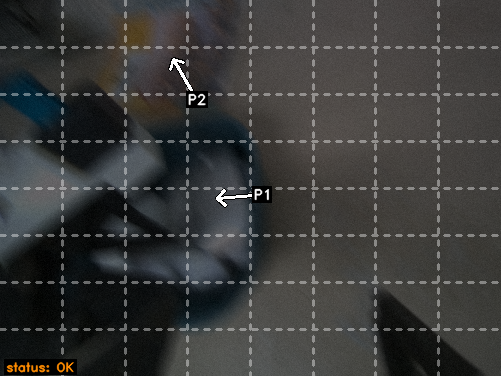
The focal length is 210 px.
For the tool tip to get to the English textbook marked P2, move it 0.164m to the left, 0.106m up and 0.317m forward.
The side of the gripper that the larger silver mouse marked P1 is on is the left.
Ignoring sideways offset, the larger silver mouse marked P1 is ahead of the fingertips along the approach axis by 0.102m.
